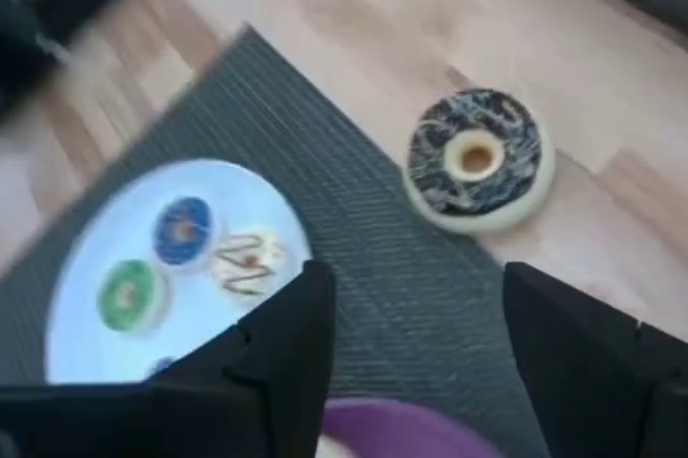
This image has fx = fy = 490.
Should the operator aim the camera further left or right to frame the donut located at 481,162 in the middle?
right
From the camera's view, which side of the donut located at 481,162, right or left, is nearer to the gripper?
left
